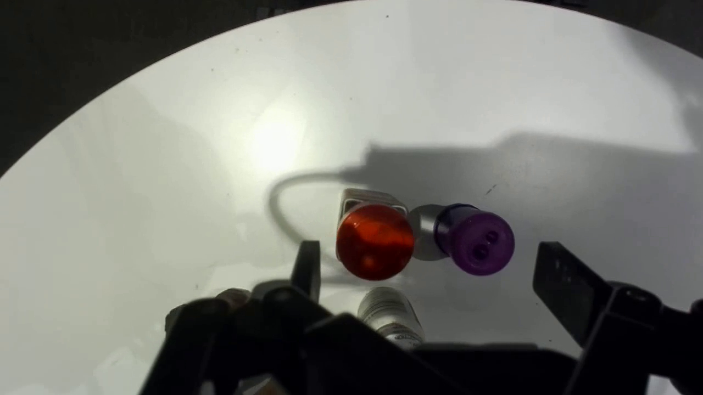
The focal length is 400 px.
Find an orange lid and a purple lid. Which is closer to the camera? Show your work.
Orange lid: at (374, 232), depth ≈ 21.8 cm
Purple lid: at (474, 237), depth ≈ 27.4 cm
Comparison: 21.8 < 27.4
Closer: orange lid
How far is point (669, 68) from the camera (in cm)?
32.1
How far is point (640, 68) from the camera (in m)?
0.32
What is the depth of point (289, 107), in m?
0.32
